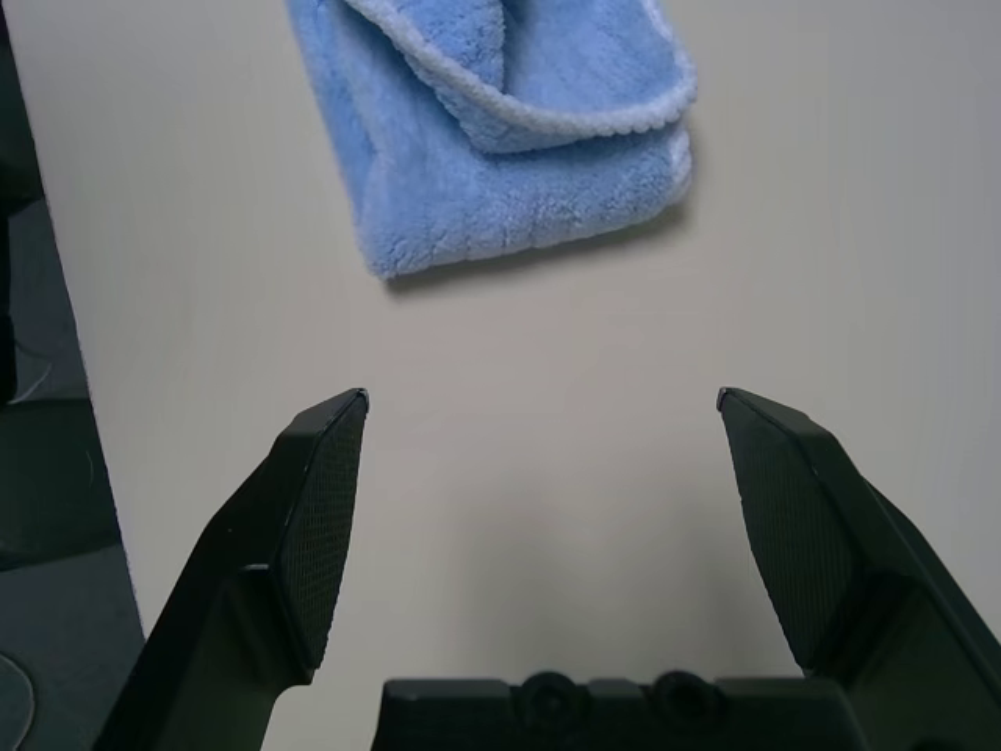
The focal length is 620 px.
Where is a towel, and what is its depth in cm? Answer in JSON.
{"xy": [498, 125], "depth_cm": 20.9}
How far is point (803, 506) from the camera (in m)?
0.09
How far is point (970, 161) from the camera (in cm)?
23.6
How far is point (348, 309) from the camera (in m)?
0.23
